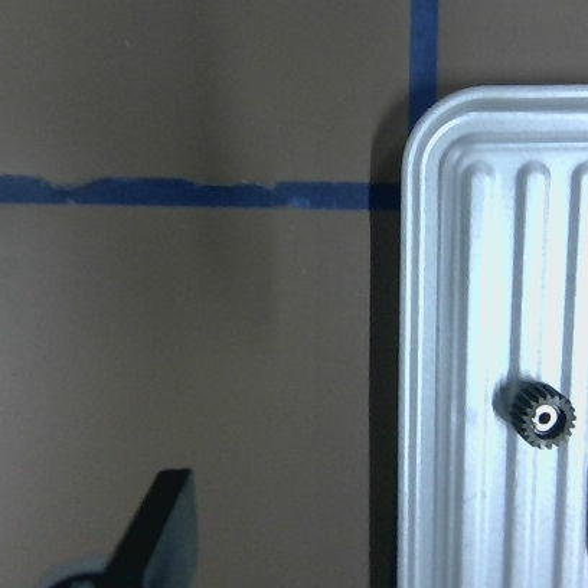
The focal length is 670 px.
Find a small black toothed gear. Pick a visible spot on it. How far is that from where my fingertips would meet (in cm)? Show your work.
Where the fingertips would meet: at (386, 483), depth ≈ 16.0 cm
Small black toothed gear: at (541, 414), depth ≈ 25.0 cm
Ahead = object depth - fingertip depth = 25.0 - 16.0 = 9.0 cm
Right of the fingertips ≈ 6.4 cm
Down from the fingertips ≈ 0.6 cm
Distance = √(ahead² + right² + down²) = √(9.0² + 6.4² + 0.6²) = 11.1 cm
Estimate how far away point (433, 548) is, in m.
0.261
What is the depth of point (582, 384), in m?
0.255
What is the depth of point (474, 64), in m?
0.239
